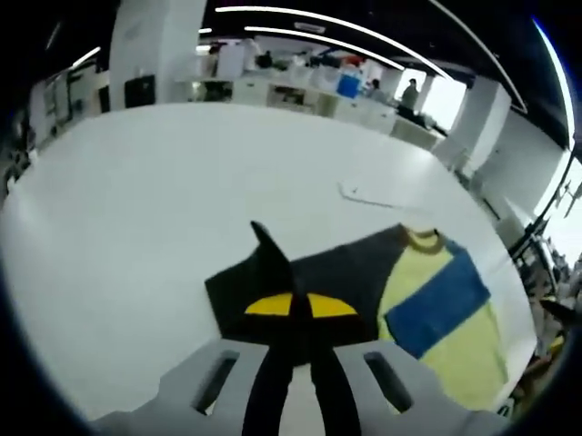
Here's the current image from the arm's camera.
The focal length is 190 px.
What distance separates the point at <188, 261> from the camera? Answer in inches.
8.2 in

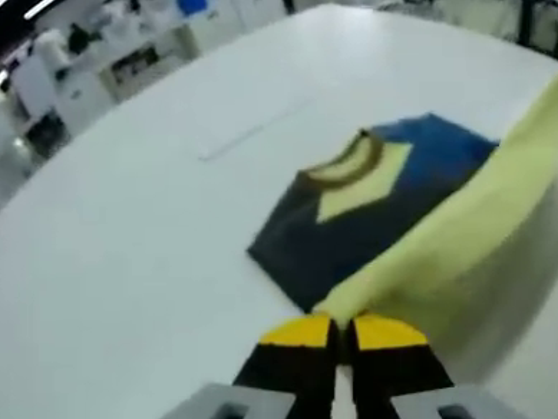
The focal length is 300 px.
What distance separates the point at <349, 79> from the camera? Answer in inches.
21.5 in

